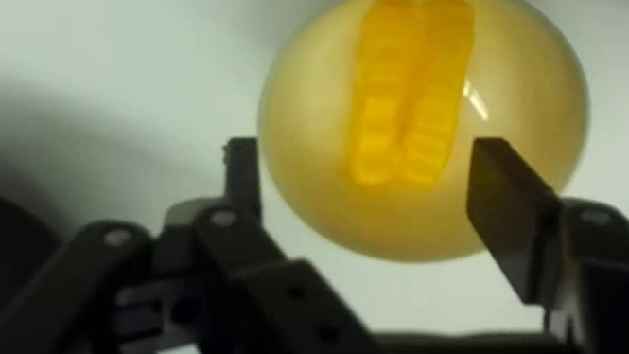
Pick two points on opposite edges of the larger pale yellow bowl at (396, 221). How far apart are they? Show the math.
True size: about 8.2 cm
Edges: (295, 210), (548, 22)
Apparent size = sqrt((548 - 295)^2 + (210 - 22)^2) = 315 px
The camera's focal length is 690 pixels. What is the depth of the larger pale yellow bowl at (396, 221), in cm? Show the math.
Depth = focal length * true size / apparent size = 690 * 8.2 / 315 = 18.0 cm
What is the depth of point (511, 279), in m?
0.14
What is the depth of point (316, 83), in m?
0.18
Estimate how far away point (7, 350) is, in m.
0.09
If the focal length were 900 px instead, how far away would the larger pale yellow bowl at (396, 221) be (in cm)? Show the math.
Depth = focal length * true size / apparent size = 900 * 8.2 / 315 = 23.4 cm
